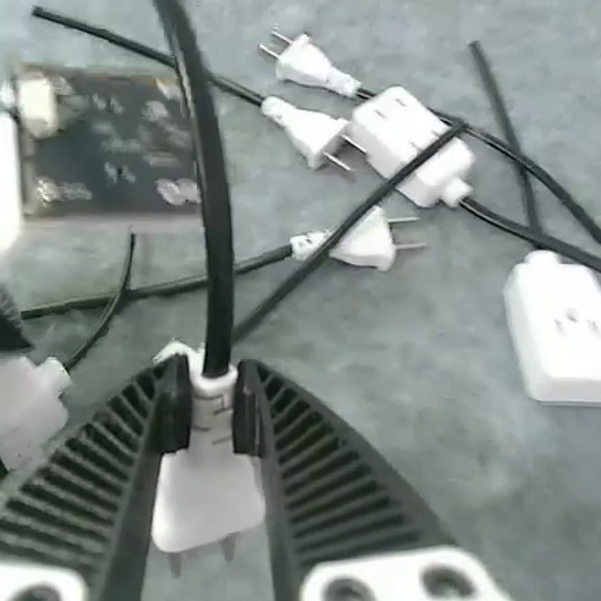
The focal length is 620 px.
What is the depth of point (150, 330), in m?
0.24
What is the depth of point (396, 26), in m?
0.32
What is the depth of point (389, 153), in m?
0.26
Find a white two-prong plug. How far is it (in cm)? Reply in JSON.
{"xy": [303, 65], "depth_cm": 29.5}
